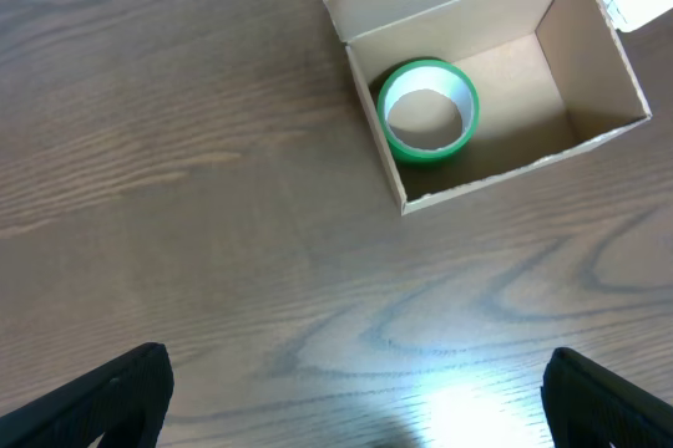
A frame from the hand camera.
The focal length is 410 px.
how far sideways is the box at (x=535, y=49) from the tool tip
(Unit: millimetres) Roughly is fine. Just the number. Count left as positive.

-180

how far is the box in front of gripper along the direction its pointing
(Unit: millimetres) Roughly is fine. Just the number.

366

